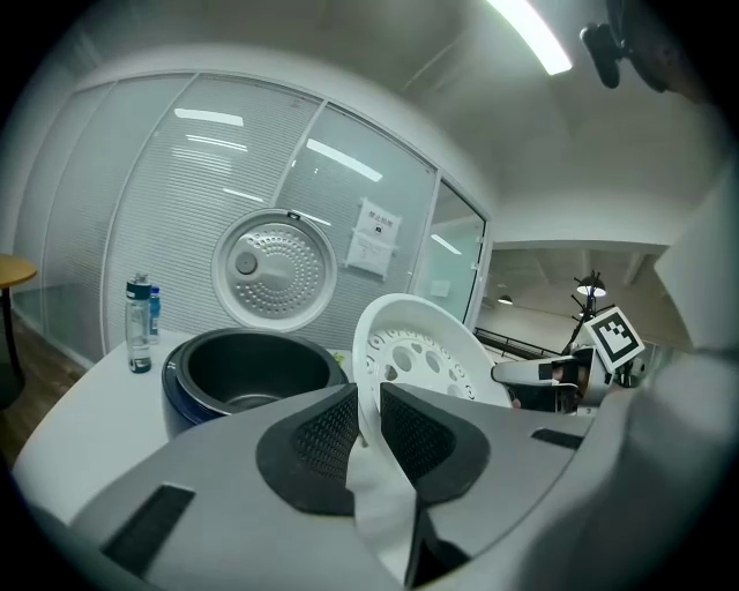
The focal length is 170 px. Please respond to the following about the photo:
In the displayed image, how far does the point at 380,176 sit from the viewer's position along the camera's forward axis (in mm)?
1121

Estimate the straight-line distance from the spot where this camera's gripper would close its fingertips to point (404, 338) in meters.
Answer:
0.08

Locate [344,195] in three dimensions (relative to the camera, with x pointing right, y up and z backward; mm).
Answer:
(-150, 672, -1043)

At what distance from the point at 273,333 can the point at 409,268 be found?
1.19 meters

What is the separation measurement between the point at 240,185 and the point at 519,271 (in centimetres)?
582.9

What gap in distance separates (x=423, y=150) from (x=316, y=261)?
1.59 meters

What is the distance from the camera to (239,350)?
28.4 centimetres

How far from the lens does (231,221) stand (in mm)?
785

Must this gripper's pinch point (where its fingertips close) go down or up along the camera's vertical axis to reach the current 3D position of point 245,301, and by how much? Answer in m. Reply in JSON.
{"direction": "up", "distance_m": 0.046}

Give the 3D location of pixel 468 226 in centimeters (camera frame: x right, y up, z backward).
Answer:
(112.4, 79.9, -171.8)

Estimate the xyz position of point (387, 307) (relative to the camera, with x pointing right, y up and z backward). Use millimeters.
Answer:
(19, -9, -165)

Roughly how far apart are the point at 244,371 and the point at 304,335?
81.2 centimetres

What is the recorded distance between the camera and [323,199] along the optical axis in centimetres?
99.3

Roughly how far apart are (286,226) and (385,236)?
95.1 cm

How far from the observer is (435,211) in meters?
1.46

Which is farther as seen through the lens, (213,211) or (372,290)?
(372,290)

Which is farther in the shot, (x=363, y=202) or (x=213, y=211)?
(x=363, y=202)

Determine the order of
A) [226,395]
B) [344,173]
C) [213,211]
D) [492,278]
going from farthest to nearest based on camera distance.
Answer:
[492,278]
[344,173]
[213,211]
[226,395]

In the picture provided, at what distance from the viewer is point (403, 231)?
4.178ft

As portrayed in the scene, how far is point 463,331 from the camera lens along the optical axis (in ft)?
0.70

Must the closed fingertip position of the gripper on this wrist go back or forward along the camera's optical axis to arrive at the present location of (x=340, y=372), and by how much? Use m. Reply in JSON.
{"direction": "forward", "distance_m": 0.159}

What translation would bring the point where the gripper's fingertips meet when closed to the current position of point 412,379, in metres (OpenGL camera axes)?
(0.036, -0.026, -0.049)

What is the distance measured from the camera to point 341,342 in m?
1.21

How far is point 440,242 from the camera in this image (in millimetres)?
1574

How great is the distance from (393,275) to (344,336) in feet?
1.89

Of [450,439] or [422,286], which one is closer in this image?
[450,439]

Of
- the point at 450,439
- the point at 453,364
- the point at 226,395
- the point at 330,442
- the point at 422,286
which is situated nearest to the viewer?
the point at 450,439
